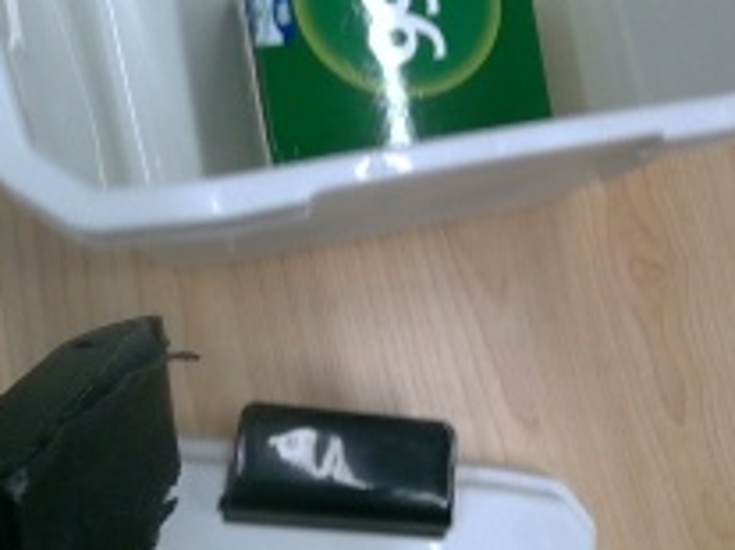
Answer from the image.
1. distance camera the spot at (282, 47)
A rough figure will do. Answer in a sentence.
I'd say 19 centimeters.
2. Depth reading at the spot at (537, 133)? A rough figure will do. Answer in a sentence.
I'd say 15 centimeters.
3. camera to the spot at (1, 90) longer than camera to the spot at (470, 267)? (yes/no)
no
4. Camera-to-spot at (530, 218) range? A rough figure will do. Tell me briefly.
Roughly 28 centimeters from the viewpoint.
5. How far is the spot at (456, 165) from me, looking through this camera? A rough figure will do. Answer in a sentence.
The depth is 14 centimeters.
